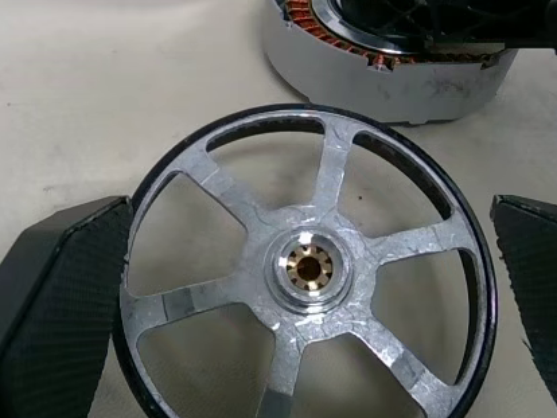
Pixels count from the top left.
Query: Given the spot at pixel (397, 53) and the spot at pixel (338, 260), return the one closer to the camera.
A: the spot at pixel (397, 53) B: the spot at pixel (338, 260)
Result: B
Query: Is it the spot at pixel (419, 114) or the spot at pixel (526, 264) that's closer to the camera?
A: the spot at pixel (526, 264) B: the spot at pixel (419, 114)
Result: A
Query: farther from camera: the spot at pixel (148, 81) or the spot at pixel (283, 381)?
A: the spot at pixel (148, 81) B: the spot at pixel (283, 381)
Result: A
Query: Camera-to-spot at pixel (6, 213) range?
A: 10.2 cm B: 15.0 cm C: 6.9 cm D: 4.7 cm
Result: B
